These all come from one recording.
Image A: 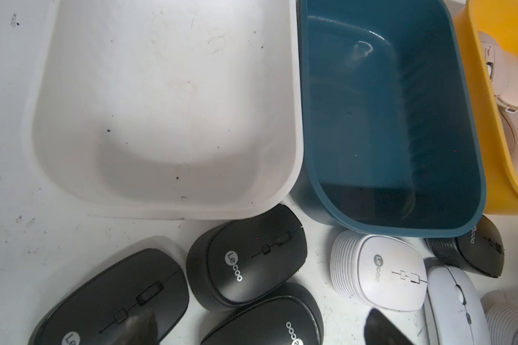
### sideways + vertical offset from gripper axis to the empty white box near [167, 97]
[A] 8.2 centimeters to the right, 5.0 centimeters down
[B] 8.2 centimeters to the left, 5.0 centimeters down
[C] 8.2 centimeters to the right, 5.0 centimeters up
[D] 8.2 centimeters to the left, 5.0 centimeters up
[D] 8.2 centimeters to the left, 5.0 centimeters up

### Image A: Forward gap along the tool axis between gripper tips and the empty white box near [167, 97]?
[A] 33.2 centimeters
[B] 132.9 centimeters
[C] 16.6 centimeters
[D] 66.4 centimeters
[C] 16.6 centimeters

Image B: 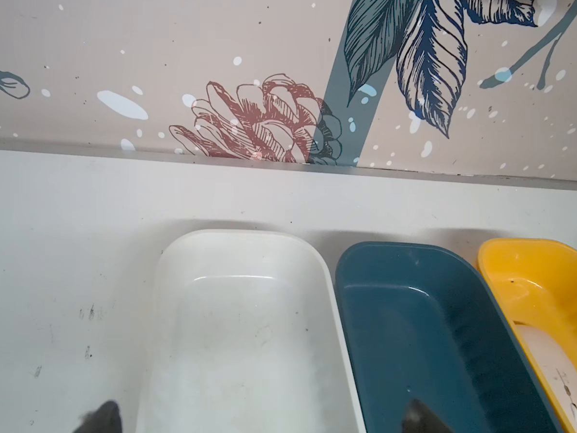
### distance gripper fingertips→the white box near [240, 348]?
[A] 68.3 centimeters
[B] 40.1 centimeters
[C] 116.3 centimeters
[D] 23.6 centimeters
[D] 23.6 centimeters

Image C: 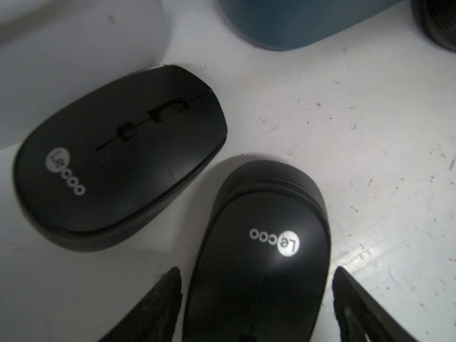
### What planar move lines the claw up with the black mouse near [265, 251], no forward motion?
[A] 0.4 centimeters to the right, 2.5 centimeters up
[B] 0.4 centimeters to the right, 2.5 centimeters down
[A] 0.4 centimeters to the right, 2.5 centimeters up

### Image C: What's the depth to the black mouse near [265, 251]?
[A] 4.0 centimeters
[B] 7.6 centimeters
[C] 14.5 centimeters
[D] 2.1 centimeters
[B] 7.6 centimeters

